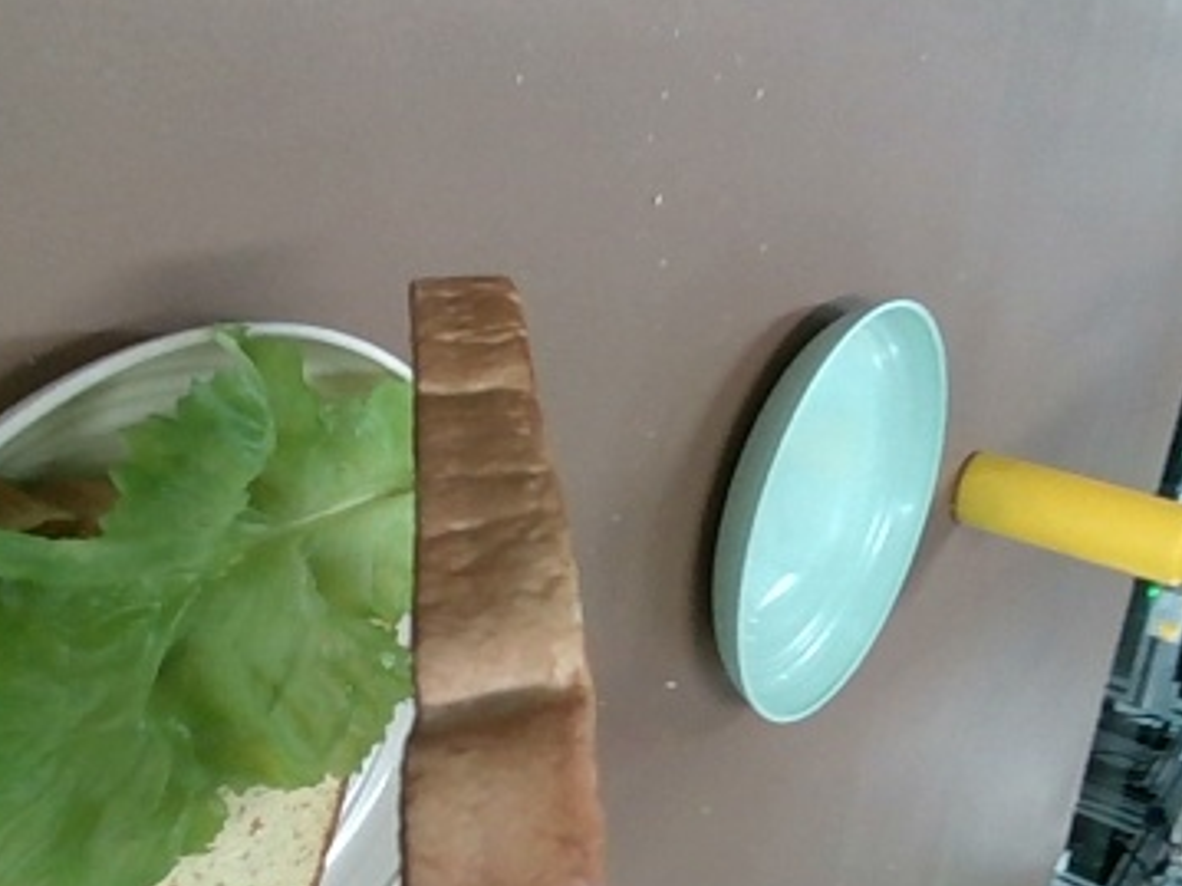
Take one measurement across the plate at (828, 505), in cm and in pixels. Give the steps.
True size ≈ 19.8 cm
Edge pixels: (753, 702), (903, 301)
Size in the image = √((903 - 753)² + (702 - 301)²) = 428 px
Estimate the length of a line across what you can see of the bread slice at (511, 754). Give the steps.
True size ≈ 1.9 cm
Edge pixels: (406, 754), (594, 754)
Size in the image = 594 - 406 = 188 px
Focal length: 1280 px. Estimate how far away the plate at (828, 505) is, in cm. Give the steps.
Distance from the camera = focal length × true size / size in the image = 1280 × 19.8 / 428 = 59.2 cm
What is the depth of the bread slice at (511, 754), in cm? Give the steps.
Distance from the camera = focal length × true size / size in the image = 1280 × 1.9 / 188 = 12.9 cm
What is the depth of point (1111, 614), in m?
1.42
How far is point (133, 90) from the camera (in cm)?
27.0
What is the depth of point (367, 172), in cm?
33.0
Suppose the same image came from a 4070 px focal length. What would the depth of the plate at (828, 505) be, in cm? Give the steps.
Distance from the camera = focal length × true size / size in the image = 4070 × 19.8 / 428 = 188.3 cm
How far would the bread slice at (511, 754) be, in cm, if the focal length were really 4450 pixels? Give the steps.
Distance from the camera = focal length × true size / size in the image = 4450 × 1.9 / 188 = 45.0 cm
